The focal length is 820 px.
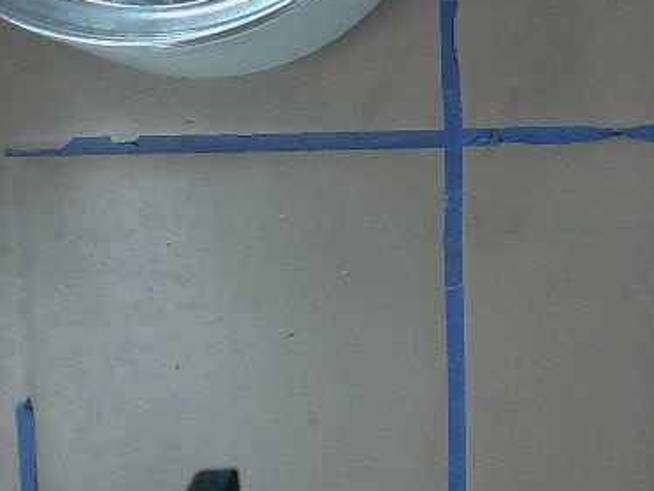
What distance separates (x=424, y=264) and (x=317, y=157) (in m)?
0.09

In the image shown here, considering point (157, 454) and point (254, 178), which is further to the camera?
point (157, 454)

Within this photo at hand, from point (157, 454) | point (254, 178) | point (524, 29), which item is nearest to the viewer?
point (524, 29)

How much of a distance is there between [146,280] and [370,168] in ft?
0.47

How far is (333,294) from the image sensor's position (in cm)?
47.3

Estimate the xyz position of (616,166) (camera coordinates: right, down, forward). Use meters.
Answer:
(0.163, -0.044, 0.445)

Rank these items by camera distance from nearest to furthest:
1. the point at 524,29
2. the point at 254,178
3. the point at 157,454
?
the point at 524,29 → the point at 254,178 → the point at 157,454

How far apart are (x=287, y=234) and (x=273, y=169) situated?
0.124 ft

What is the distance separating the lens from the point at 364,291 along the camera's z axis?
471 millimetres

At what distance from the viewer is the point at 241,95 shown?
1.515 ft

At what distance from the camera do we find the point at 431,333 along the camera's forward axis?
0.47 m

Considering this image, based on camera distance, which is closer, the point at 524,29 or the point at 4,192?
the point at 524,29

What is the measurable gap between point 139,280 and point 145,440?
0.09 meters

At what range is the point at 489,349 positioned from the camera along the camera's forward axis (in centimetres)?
46.8

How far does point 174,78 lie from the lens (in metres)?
0.46

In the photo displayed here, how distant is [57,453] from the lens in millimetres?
504

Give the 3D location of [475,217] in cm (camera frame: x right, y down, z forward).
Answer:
(8.4, -1.6, 45.8)

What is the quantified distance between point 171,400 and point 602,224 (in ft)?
0.88

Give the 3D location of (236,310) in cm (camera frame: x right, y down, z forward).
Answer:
(-5.1, 3.7, 48.0)

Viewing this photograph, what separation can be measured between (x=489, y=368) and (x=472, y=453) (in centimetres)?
5.1

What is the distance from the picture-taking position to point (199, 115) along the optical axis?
46.6 centimetres

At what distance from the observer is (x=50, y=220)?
48.4cm
